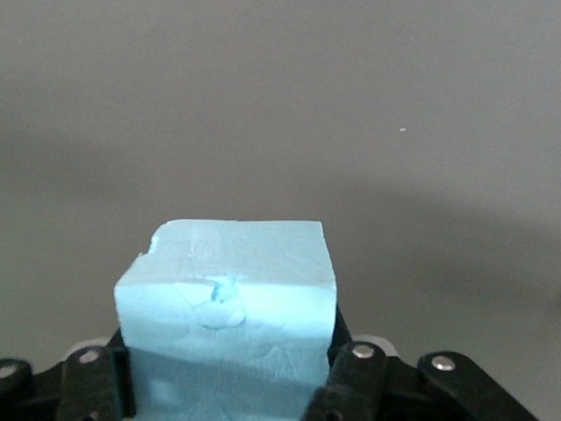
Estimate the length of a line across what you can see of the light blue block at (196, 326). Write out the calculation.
Actual size ~ 5.8 cm
Endpoints: (120, 326), (332, 326)
Size in the image = 332 - 120 = 212 px
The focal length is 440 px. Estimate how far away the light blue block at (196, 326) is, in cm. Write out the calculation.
Distance from the camera = focal length * actual size / size in the image = 440 * 5.8 / 212 = 12.0 cm
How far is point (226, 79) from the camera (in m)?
0.467
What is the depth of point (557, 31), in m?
0.423
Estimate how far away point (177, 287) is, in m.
0.115
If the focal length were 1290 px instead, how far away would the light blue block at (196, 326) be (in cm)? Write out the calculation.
Distance from the camera = focal length * actual size / size in the image = 1290 * 5.8 / 212 = 35.3 cm
